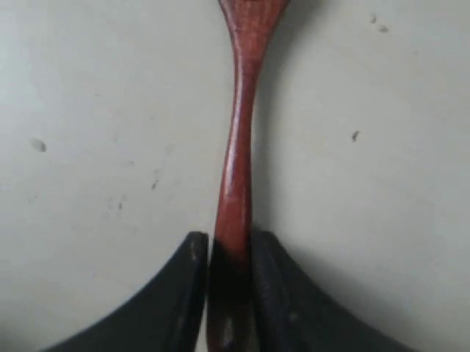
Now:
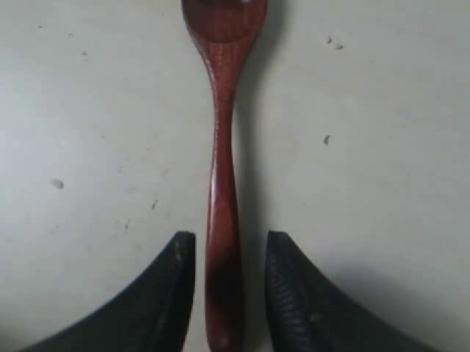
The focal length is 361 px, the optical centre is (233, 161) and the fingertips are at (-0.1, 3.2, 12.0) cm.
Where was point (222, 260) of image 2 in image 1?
[230, 258]
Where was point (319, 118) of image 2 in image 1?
[350, 110]
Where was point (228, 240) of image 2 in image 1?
[239, 238]
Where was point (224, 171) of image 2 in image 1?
[241, 161]
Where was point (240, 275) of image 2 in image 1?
[248, 278]
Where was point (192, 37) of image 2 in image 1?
out of view
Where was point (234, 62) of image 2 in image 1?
[263, 28]
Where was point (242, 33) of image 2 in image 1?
out of view
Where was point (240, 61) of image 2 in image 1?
[269, 27]
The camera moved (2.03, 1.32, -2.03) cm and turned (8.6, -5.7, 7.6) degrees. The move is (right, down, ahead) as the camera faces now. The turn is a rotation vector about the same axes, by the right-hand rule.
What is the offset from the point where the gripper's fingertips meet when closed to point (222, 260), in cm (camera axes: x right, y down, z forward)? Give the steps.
Match in image 1: (230, 258)
Lens distortion: small
With the camera's turn undone = (230, 258) rotated by (-8.6, 5.7, -7.6) degrees = (284, 317)
Parallax in x = 284 - 222 = 62 px
Pixels from centre = 284 - 233 = 51 px
Depth = (focal length × move right - pixels from centre × move ahead) / parallax = (361 × 2.03 - 51 × (-2.03)) / 62 = (732.83 - (-103.53)) / 62 = 836.36 / 62 = 13.5 cm
Right of the camera = (x - centre x) × depth / focal length = (222 - 233) × 13.5 / 361 = -0.4 cm
Down from the camera = (y - centre y) × depth / focal length = (260 - 161) × 13.5 / 361 = 3.7 cm
From the fingertips = (right, down, depth) - fingertips = (-0.4, 3.7, 13.5) - (-0.1, 3.2, 12.0) = (-0.3, 0.5, 1.5) cm
Would the fingertips close on that exact spot? maybe
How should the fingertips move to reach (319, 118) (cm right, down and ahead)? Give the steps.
Match in image 1: (350, 110)
Lens distortion: small
With the camera's turn undone = (350, 110) rotated by (-8.6, 5.7, -7.6) degrees = (385, 146)
Parallax in x = 385 - 319 = 66 px
Pixels from centre = 385 - 233 = 152 px
Depth = (focal length × move right - pixels from centre × move ahead) / parallax = (361 × 2.03 - 152 × (-2.03)) / 66 = (732.83 - (-308.56)) / 66 = 1041.39 / 66 = 15.8 cm
Right of the camera = (x - centre x) × depth / focal length = (319 - 233) × 15.8 / 361 = 3.8 cm
Down from the camera = (y - centre y) × depth / focal length = (118 - 161) × 15.8 / 361 = -1.9 cm
From the fingertips = (right, down, depth) - fingertips = (3.8, -1.9, 15.8) - (-0.1, 3.2, 12.0) = (3.9, -5.1, 3.8) cm
Would the fingertips close on that exact spot? no
